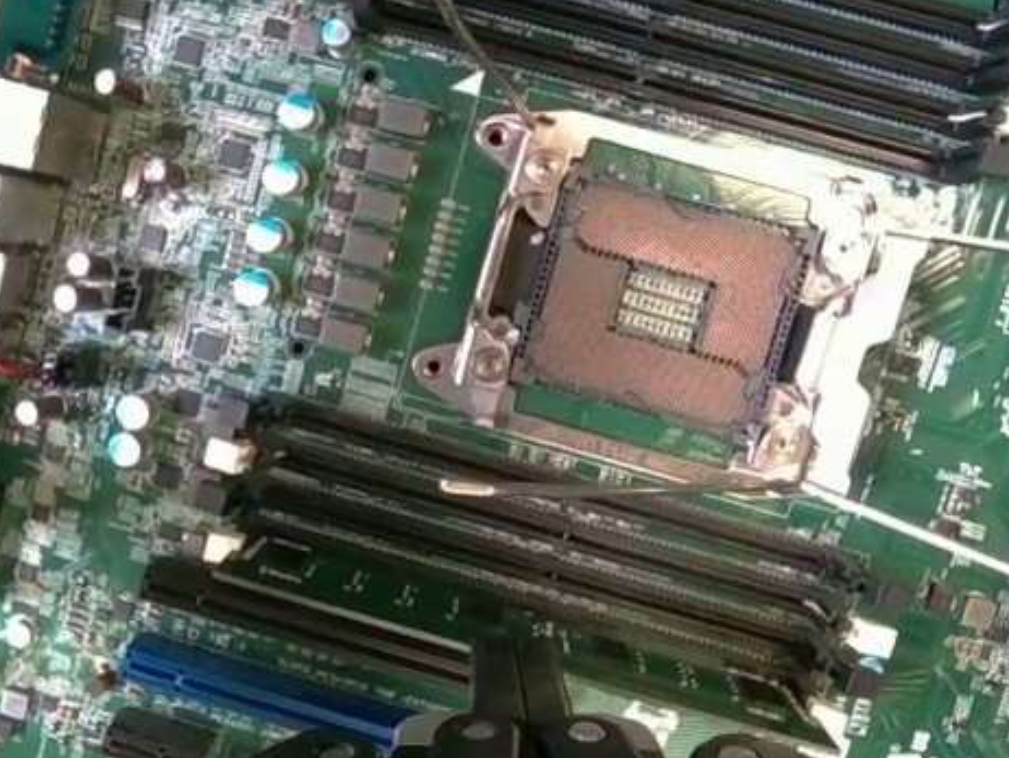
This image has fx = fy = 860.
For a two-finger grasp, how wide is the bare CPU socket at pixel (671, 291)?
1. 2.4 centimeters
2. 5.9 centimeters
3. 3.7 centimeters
2
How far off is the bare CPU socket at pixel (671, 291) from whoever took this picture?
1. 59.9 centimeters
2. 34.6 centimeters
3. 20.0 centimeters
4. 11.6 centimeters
3
